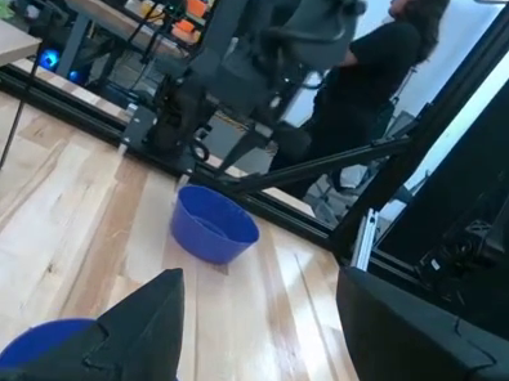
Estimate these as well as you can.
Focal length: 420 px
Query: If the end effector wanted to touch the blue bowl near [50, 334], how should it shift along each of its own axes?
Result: 12.6 centimeters to the left, 10.9 centimeters down, 13.2 centimeters forward.
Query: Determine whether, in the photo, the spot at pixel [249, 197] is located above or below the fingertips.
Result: Above.
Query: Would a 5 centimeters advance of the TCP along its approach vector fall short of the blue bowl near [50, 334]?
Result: Yes.
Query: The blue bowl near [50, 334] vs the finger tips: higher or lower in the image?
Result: Lower.
